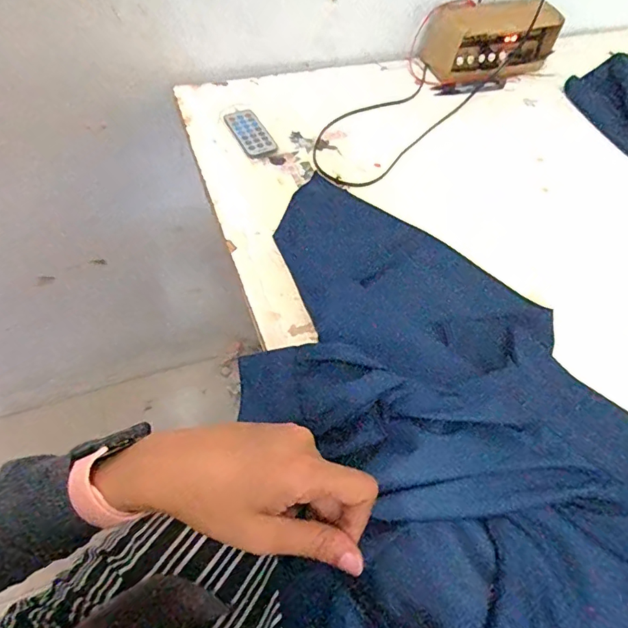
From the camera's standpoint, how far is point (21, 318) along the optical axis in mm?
901

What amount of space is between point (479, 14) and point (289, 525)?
699mm

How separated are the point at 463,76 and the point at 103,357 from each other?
2.967 ft

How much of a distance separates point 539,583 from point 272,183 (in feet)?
1.481

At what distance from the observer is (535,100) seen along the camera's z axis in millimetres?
679

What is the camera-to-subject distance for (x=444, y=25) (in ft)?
2.125

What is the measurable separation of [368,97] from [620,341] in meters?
0.432

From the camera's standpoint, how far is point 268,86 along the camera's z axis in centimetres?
63.8

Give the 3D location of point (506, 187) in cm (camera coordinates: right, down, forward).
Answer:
(23.7, -15.5, 57.5)

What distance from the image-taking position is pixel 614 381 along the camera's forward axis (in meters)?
0.432

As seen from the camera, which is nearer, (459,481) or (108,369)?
(459,481)

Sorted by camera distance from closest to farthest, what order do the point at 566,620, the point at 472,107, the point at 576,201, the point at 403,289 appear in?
the point at 566,620 < the point at 403,289 < the point at 576,201 < the point at 472,107

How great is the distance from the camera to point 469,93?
2.157 feet

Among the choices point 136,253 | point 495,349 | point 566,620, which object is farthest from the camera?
point 136,253

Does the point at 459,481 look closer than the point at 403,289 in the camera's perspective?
Yes

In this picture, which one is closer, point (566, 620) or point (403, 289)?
point (566, 620)

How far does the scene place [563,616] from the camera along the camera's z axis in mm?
319

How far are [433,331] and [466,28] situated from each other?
0.470 m

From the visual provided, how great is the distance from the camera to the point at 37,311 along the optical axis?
897 millimetres

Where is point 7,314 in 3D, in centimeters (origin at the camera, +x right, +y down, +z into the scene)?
(-56.6, -0.1, 88.4)

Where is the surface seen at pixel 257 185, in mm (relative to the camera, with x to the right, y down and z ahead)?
(-65, -148, 543)

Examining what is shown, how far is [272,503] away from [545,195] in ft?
1.621

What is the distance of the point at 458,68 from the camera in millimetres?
669
